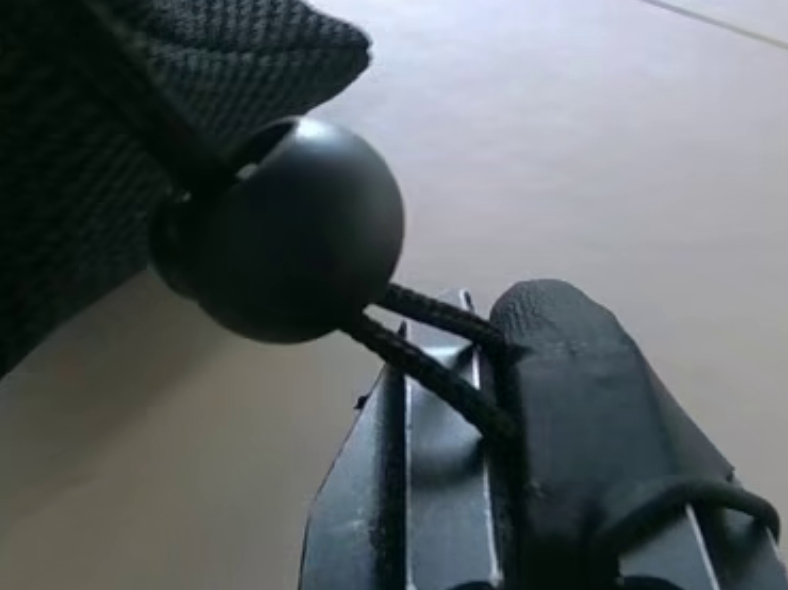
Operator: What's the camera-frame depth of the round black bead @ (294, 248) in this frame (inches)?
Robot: 2.7 in.
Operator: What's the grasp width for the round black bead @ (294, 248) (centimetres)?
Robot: 2.0 cm.
